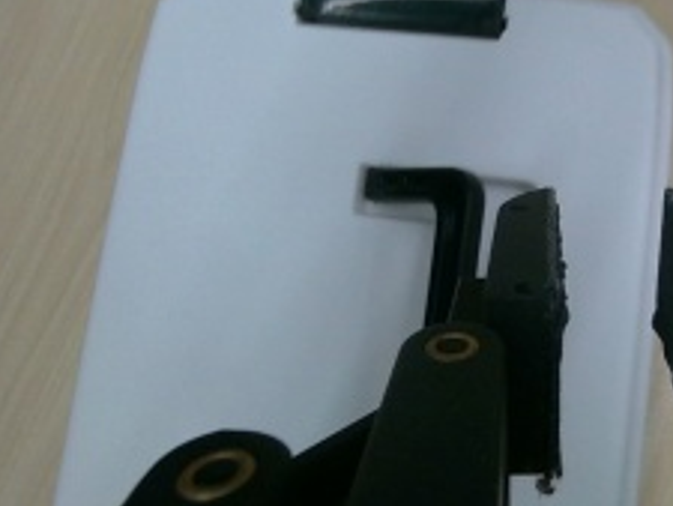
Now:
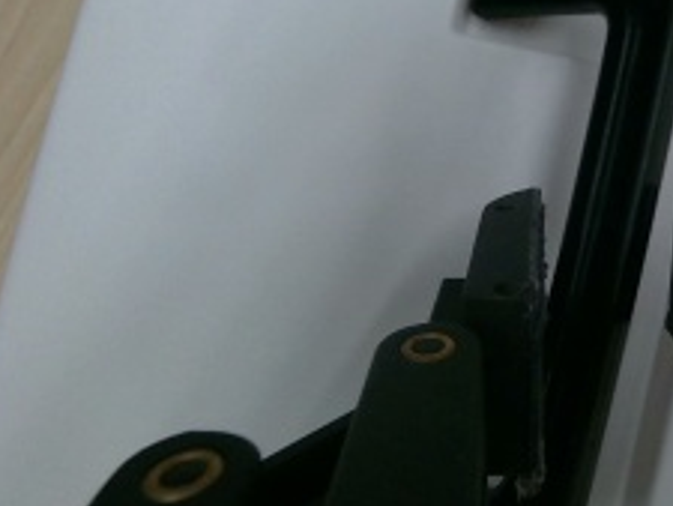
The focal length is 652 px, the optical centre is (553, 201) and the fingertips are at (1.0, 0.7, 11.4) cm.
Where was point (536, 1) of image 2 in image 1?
[401, 193]
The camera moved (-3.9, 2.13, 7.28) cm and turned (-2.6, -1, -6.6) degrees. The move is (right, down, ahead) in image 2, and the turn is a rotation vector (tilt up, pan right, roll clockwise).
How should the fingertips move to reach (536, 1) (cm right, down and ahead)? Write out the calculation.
Match in image 1: (401, 193)
Lens distortion: small
Corrected for the turn = (401, 193) rotated by (2.6, 1, 6.6) degrees = (416, 147)
Shift in y = 147 - 1 = 146 px
Pixels from centre = 147 - 201 = -54 px
Depth = (focal length · move down - pixels from centre · move ahead) / shift = (652 · 2.13 - (-54) · 7.28) / 146 = (1388.76 - (-393.12)) / 146 = 1781.88 / 146 = 12.2 cm
Right of the camera = (x - centre x) · depth / focal length = (536 - 553) · 12.2 / 652 = -0.3 cm
Down from the camera = (y - centre y) · depth / focal length = (1 - 201) · 12.2 / 652 = -3.7 cm
From the fingertips = (right, down, depth) - fingertips = (-0.3, -3.7, 12.2) - (1.0, 0.7, 11.4) = (-1.3, -4.4, 0.8) cm
Between the fingers? no
